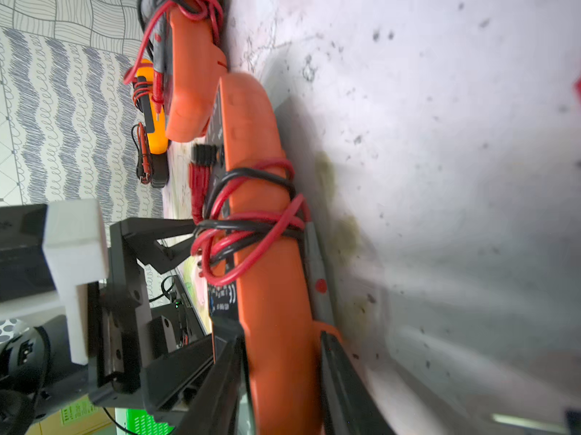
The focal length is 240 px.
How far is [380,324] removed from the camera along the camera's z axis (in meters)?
0.098

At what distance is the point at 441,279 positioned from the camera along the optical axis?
7.8 centimetres

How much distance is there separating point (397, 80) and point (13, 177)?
0.696 metres

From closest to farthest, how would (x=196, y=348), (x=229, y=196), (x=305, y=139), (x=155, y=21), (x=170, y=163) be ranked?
1. (x=229, y=196)
2. (x=305, y=139)
3. (x=196, y=348)
4. (x=155, y=21)
5. (x=170, y=163)

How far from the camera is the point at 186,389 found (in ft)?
0.455

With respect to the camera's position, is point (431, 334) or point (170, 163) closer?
point (431, 334)

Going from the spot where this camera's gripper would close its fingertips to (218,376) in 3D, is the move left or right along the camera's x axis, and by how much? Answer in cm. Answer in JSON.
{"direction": "left", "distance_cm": 1.7}

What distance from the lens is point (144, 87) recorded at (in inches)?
15.41

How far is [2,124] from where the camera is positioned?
427 mm

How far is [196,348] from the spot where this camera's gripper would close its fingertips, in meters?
0.081

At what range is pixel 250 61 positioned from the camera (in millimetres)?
162

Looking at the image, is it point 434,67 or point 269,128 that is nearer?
point 434,67

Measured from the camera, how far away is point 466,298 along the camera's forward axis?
0.240 feet

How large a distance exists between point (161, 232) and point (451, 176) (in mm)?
207

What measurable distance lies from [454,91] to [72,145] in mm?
674

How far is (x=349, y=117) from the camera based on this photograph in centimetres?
10.0

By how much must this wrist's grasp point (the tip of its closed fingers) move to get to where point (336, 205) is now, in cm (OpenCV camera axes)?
(2.5, -5.4, 1.5)

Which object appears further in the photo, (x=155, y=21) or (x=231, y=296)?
(x=155, y=21)

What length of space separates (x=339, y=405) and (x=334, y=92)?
105 millimetres

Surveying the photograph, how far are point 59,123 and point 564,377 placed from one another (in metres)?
0.714

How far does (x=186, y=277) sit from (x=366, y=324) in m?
0.373

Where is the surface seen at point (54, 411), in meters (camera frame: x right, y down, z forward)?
(-0.156, 0.119, 0.154)

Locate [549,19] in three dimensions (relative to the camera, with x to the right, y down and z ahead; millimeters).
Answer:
(55, -40, 55)

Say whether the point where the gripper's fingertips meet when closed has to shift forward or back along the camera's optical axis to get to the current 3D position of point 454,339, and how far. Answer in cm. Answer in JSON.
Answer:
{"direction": "back", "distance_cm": 1.9}

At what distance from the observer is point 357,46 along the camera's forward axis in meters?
0.093

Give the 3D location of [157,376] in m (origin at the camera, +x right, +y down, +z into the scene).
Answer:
(-0.076, 0.084, 0.136)

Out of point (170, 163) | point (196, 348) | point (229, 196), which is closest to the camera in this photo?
point (229, 196)
